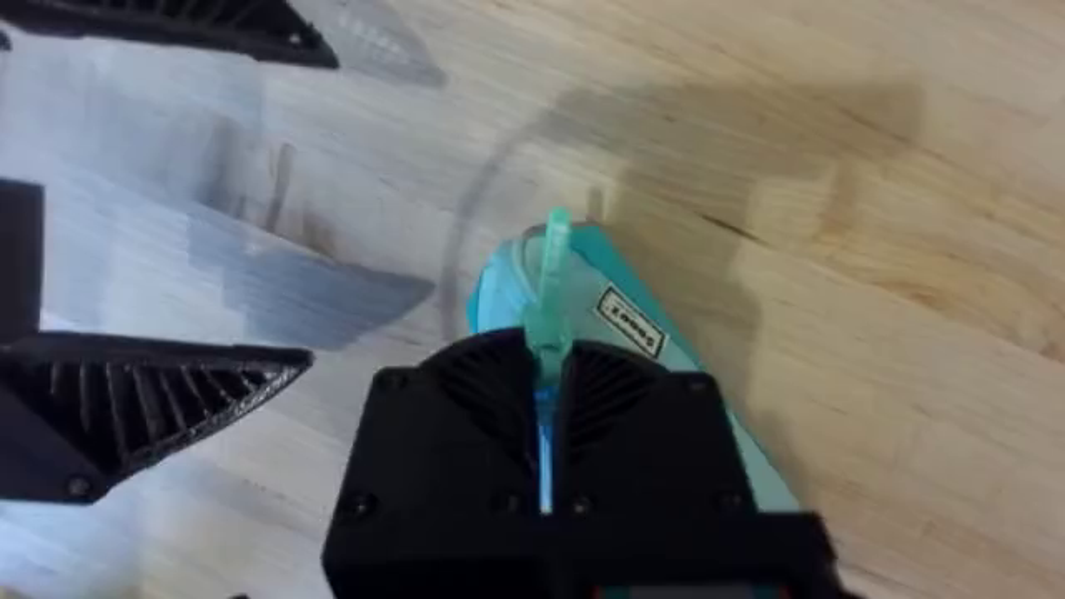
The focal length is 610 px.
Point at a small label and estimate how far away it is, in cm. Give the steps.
Position in the image: (616, 308)
Endpoints: (600, 296), (662, 350)
Span in pixels = √((662 - 600)² + (350 - 296)²) = 82 px
Real span ≈ 3.1 cm
Depth = focal length × real span / span in pixels = 610 × 3.1 / 82 = 23.1 cm
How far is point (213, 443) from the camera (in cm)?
33.4
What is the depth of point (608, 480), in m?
0.132
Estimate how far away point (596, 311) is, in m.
0.218
